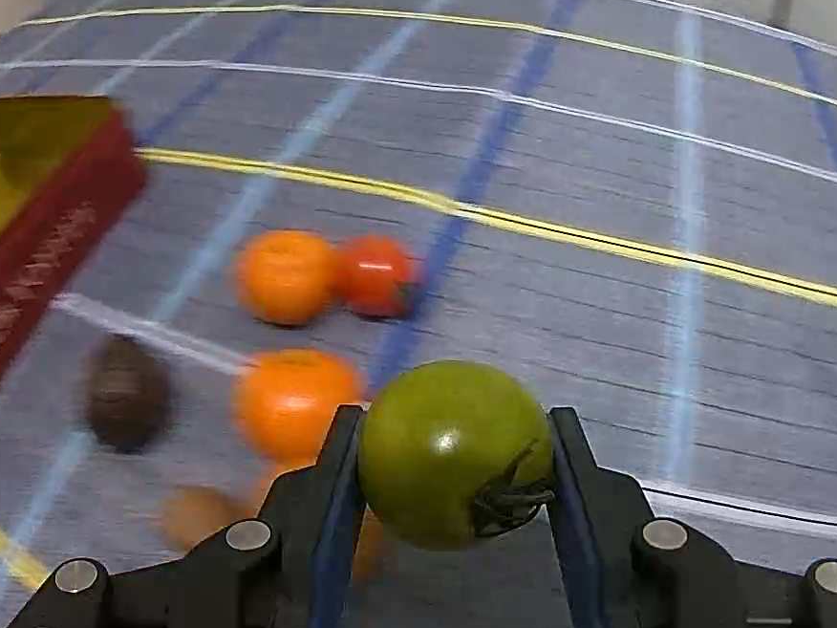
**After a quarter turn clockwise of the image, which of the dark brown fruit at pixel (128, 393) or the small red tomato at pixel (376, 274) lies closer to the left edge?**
the dark brown fruit

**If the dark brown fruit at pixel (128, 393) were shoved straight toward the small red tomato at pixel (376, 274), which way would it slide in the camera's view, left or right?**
right

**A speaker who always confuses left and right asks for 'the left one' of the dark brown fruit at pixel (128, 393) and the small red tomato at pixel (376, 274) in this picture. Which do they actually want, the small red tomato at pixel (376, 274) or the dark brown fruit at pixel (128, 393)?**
the small red tomato

